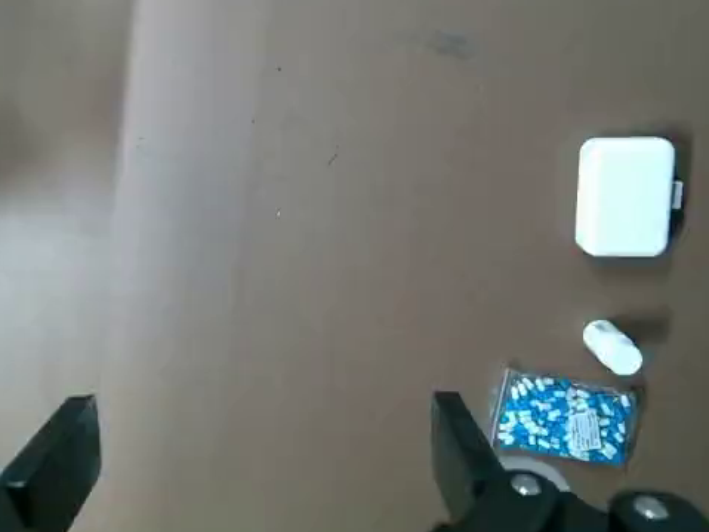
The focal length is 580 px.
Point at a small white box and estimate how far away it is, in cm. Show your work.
Pixel: (626, 172)
Opposite edges: (625, 138), (625, 257)
Apparent size = 257 − 138 = 119 px
True size ≈ 10.8 cm
Depth = focal length × true size / apparent size = 580 × 10.8 / 119 = 52.6 cm
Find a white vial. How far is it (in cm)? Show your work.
Pixel: (603, 337)
Opposite edges: (589, 324), (636, 371)
Apparent size = √((636 − 589)² + (371 − 324)²) = 66 px
True size ≈ 6.0 cm
Depth = focal length × true size / apparent size = 580 × 6.0 / 66 = 52.7 cm
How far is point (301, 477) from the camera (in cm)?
62.3
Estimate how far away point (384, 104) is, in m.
0.547
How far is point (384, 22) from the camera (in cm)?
53.4
